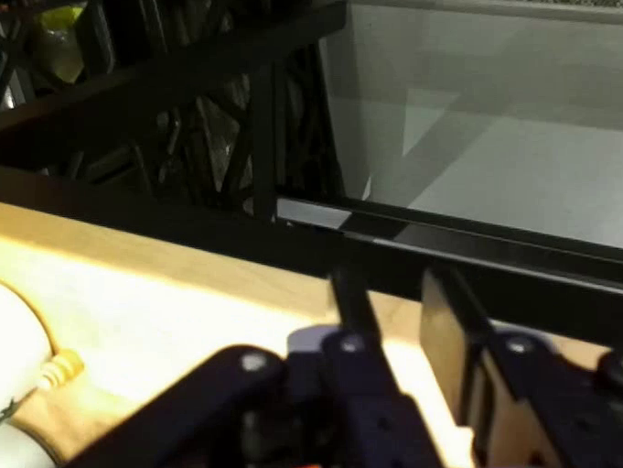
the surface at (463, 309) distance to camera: 6 in
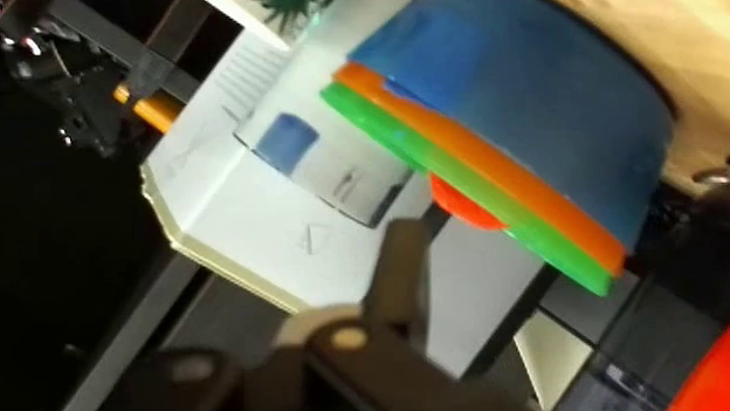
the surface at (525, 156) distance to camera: 9 in
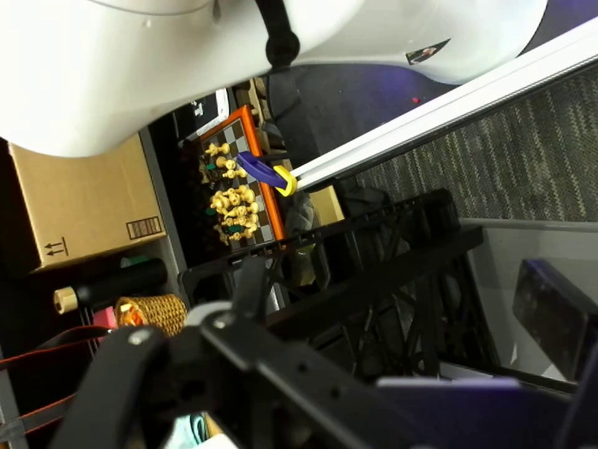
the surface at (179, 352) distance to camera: 4 in
